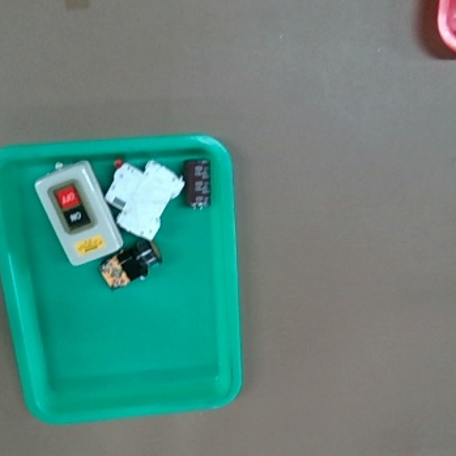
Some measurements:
Q1. Find the true width of the green tray.
[A] 26.7 cm [B] 42.0 cm
A1. A

Q2. Along the viewing direction, how far away is the green tray?
[A] 31.2 cm [B] 63.4 cm [C] 90.4 cm [D] 44.4 cm
A2. B

